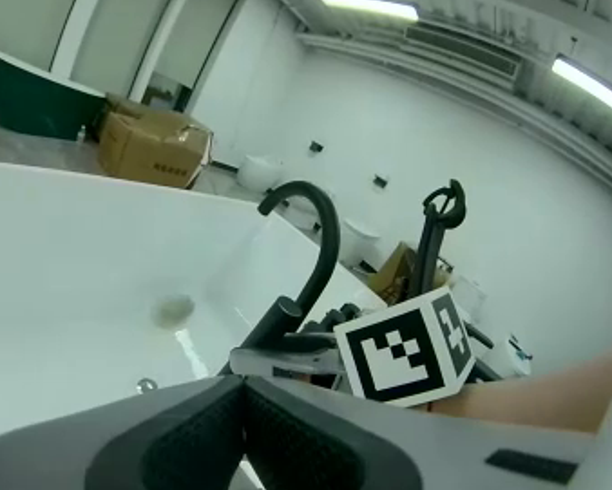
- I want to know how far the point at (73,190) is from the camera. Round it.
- 0.58 meters
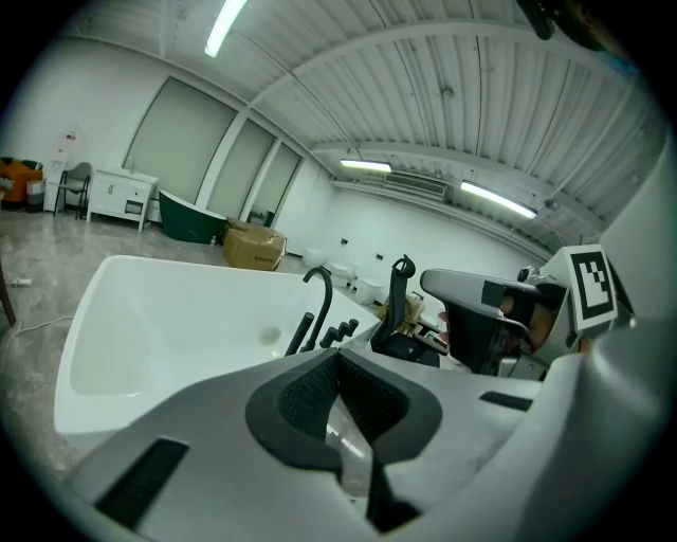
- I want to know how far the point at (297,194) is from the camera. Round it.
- 4.03 meters
